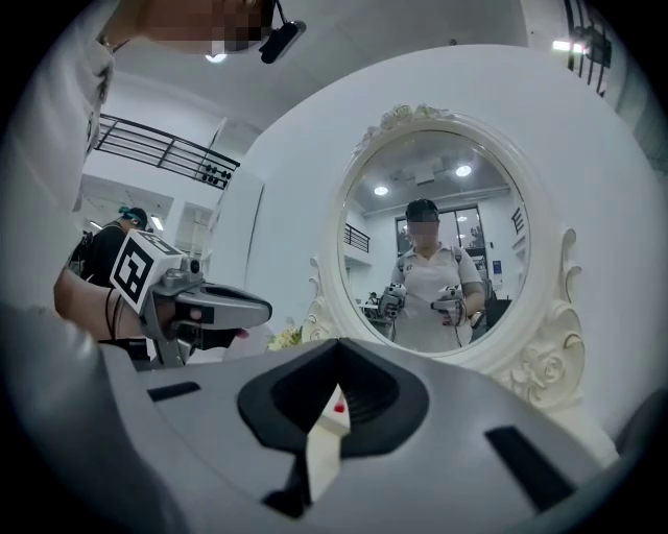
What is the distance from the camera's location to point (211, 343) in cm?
14.7

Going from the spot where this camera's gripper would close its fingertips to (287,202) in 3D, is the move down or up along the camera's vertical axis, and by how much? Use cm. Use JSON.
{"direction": "up", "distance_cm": 33.9}

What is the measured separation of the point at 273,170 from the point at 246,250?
1.909 ft

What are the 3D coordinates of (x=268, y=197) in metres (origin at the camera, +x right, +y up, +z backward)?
(-0.423, 0.400, -0.888)

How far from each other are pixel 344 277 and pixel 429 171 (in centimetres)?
35.0

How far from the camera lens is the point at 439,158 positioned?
0.307m

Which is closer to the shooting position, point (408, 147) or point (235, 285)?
point (408, 147)

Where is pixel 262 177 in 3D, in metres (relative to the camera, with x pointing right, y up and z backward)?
(-0.585, 0.661, -1.077)

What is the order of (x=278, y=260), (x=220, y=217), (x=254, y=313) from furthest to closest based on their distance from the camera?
1. (x=220, y=217)
2. (x=278, y=260)
3. (x=254, y=313)

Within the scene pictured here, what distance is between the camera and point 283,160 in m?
0.883

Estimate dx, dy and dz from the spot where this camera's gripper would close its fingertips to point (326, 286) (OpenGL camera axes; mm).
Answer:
(-24, -11, -312)

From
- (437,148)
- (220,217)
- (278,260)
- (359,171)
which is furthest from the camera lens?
(220,217)

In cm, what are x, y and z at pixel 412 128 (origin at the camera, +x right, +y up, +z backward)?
(20.0, 35.7, -32.2)

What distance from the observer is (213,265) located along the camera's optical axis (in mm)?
839

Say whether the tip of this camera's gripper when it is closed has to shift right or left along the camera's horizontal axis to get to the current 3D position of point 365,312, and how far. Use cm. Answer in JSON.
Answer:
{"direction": "right", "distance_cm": 7.5}

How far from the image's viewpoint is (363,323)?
1.181 feet

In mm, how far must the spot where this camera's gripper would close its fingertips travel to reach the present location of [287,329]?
490

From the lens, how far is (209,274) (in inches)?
32.02

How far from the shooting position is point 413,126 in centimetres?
31.7

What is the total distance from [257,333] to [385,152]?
0.833 metres

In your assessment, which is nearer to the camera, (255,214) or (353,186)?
(353,186)

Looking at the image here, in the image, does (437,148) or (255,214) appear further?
(255,214)

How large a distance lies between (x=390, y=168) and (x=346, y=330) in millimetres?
438

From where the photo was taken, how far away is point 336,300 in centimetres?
39.4

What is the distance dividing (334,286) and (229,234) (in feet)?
2.962

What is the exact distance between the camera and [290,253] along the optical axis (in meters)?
0.603

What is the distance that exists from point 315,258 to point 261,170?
3.875ft
